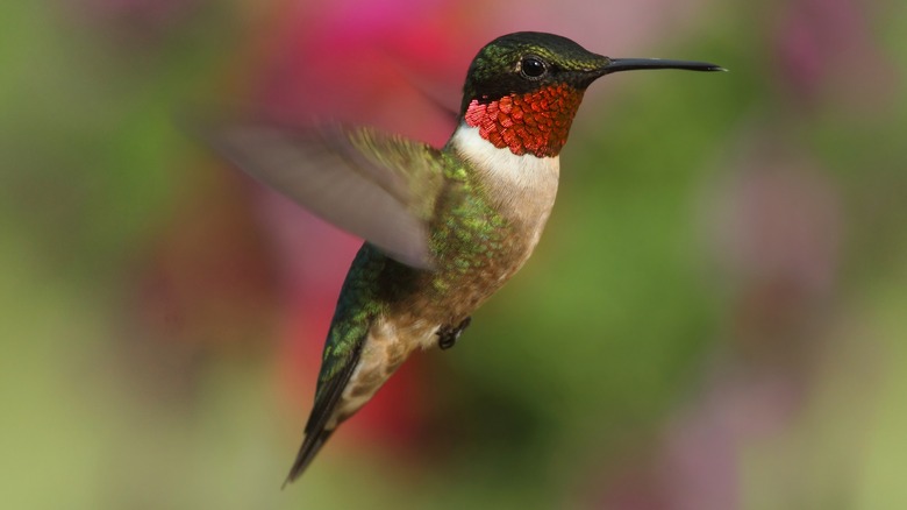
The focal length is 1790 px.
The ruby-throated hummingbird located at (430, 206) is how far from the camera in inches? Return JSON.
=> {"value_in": 9.9}
